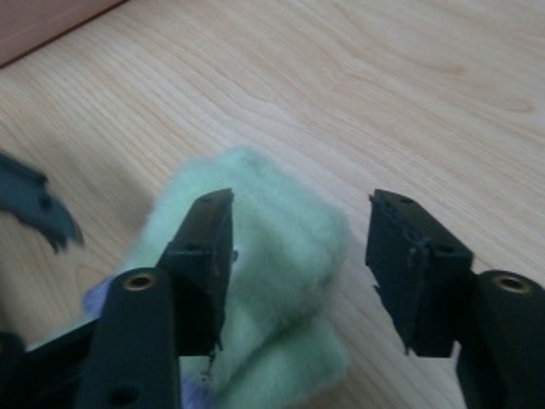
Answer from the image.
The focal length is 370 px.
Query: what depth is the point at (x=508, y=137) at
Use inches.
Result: 7.6in.
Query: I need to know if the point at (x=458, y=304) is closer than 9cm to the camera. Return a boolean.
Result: True
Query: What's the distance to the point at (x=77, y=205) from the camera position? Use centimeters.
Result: 18.3cm.
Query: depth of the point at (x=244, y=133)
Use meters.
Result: 0.201m.
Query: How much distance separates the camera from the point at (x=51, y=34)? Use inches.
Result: 9.6in.
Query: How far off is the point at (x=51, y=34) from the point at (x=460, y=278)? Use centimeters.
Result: 28.6cm.
